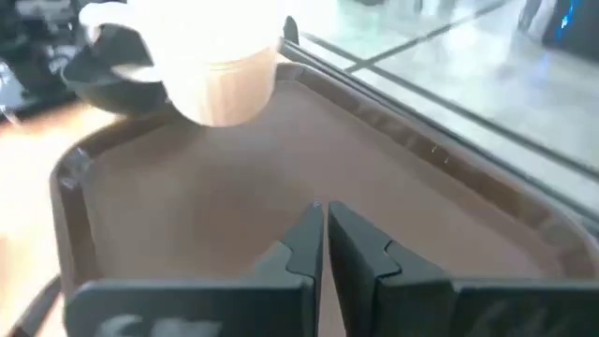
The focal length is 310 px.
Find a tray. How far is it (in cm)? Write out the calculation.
Location: (180, 195)
Edge pixels: (50, 186), (492, 168)
Span in pixels = sqrt((492 - 50)^2 + (186 - 168)^2) = 442 px
Physical span: about 44.4 cm
Distance from the camera = focal length * physical span / span in pixels = 310 * 44.4 / 442 = 31.1 cm
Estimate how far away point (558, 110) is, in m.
1.576
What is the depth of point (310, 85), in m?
0.446
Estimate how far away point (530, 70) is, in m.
1.865
